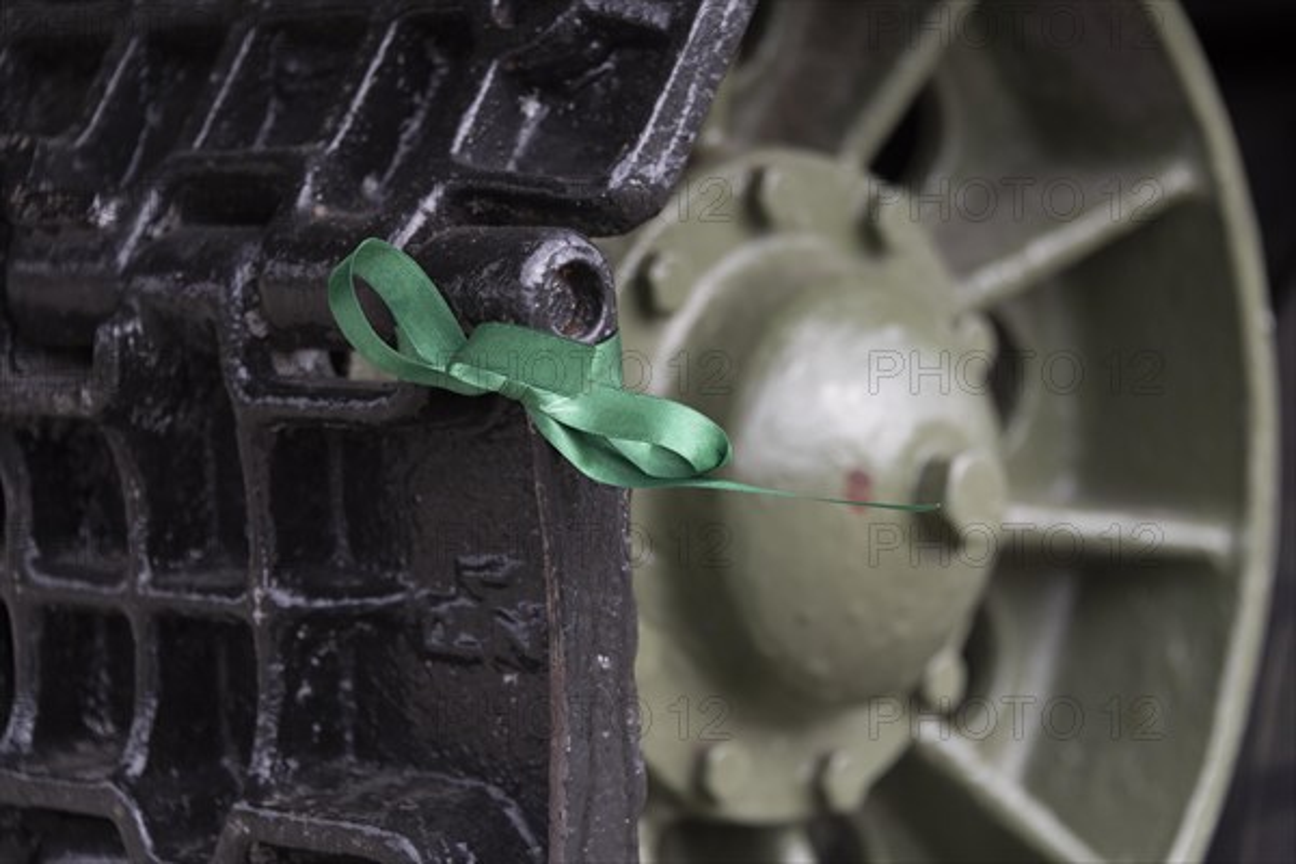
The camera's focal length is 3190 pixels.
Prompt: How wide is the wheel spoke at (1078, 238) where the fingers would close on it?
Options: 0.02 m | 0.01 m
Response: 0.02 m

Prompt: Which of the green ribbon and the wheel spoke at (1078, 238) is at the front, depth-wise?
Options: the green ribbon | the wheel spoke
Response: the green ribbon

